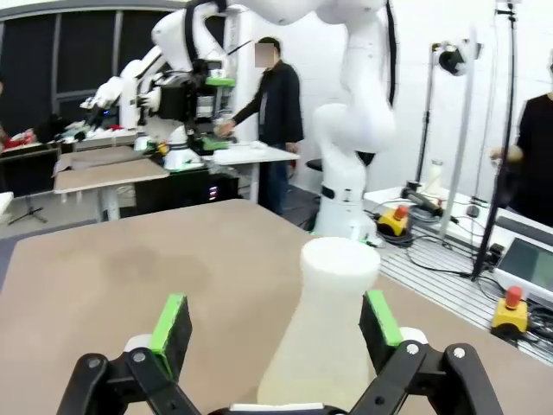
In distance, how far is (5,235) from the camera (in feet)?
7.28

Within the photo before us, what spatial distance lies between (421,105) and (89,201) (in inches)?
147.40

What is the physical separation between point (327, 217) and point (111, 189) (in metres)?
1.17

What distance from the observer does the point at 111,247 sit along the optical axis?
536 millimetres

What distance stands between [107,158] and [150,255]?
5.444 ft

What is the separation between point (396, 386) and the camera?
0.08m

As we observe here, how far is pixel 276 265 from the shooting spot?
20.19 inches

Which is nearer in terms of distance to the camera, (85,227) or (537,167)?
(85,227)

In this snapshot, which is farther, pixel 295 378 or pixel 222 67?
pixel 222 67

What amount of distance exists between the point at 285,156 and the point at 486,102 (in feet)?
5.39

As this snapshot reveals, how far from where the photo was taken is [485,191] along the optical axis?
80.00 inches

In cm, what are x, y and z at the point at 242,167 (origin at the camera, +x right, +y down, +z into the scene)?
(-22.0, -31.4, 212.1)

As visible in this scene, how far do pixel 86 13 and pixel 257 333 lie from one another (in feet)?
15.44

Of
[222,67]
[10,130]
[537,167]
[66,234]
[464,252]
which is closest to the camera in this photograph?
[222,67]

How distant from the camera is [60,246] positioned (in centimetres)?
51.6

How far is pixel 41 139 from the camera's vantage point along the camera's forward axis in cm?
288.7

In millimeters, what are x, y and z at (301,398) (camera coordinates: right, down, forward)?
(20, 142, 210)

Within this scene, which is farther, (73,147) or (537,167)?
(73,147)

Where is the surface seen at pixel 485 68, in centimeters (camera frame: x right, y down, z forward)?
(164.1, -112.4, 185.6)

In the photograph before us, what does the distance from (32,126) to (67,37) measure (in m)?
1.29

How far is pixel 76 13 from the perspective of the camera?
298.9 cm

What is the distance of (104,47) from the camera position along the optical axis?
3.44m

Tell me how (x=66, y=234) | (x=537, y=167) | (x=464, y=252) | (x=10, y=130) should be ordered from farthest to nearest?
(x=10, y=130) > (x=537, y=167) > (x=464, y=252) > (x=66, y=234)
